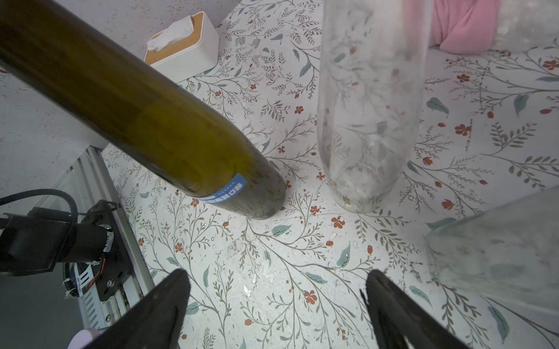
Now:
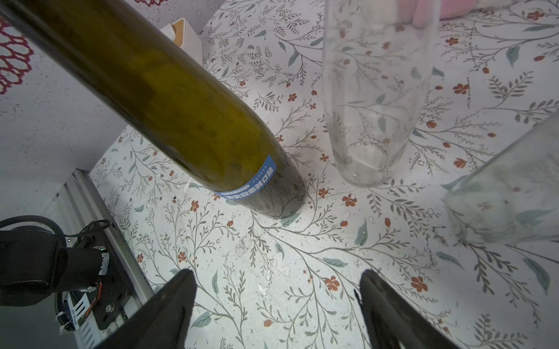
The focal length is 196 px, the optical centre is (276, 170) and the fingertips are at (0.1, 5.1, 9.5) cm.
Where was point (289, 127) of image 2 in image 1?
[292, 140]
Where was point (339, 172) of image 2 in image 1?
[332, 193]
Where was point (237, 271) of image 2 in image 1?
[227, 270]
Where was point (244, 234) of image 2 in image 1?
[237, 237]
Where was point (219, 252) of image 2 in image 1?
[212, 249]
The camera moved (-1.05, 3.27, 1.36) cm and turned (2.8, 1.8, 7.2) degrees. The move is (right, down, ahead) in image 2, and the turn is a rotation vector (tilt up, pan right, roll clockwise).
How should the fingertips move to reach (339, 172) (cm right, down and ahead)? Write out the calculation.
Same point in image 1: (332, 193)
Lens distortion: small
Without the rotation = (332, 193) rotated by (-2.8, -1.8, -7.2) degrees = (329, 196)
Shift in y = 196 - 172 = 24 px
Pixels from centre = 196 - 170 = 26 px
Depth = (focal length * move down - pixels from centre * move ahead) / shift = (196 * 3.27 - 26 * 1.36) / 24 = (640.92 - 35.36) / 24 = 605.56 / 24 = 25.2 cm
Right of the camera = (x - centre x) * depth / focal length = (339 - 276) * 25.2 / 196 = 8.1 cm
Down from the camera = (y - centre y) * depth / focal length = (172 - 170) * 25.2 / 196 = 0.3 cm
Offset = (right, down, depth) - fingertips = (8.1, 0.3, 25.2) - (0.1, 5.1, 9.5) = (8.0, -4.8, 15.7) cm
Between the fingers? no
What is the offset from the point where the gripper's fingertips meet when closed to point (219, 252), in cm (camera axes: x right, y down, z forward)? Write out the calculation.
Same point in image 1: (212, 249)
Lens distortion: small
Without the rotation = (212, 249) rotated by (-2.8, -1.8, -7.2) degrees = (215, 269)
Shift in y = 269 - 252 = 17 px
Pixels from centre = 269 - 170 = 99 px
Depth = (focal length * move down - pixels from centre * move ahead) / shift = (196 * 3.27 - 99 * 1.36) / 17 = (640.92 - 134.64) / 17 = 506.28 / 17 = 29.8 cm
Right of the camera: about -8.8 cm
Down from the camera: about 11.6 cm
Offset = (right, down, depth) - fingertips = (-8.8, 11.6, 29.8) - (0.1, 5.1, 9.5) = (-8.9, 6.5, 20.3) cm
Between the fingers? no
